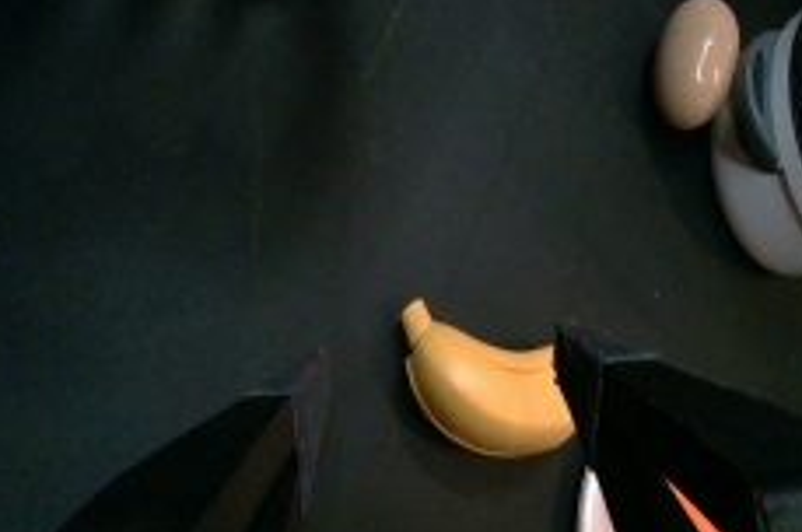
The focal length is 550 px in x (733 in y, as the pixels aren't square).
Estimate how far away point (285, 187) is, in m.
0.216
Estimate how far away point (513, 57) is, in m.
0.262
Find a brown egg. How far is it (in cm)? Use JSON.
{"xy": [698, 57], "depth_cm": 27.6}
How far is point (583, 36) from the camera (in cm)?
28.1
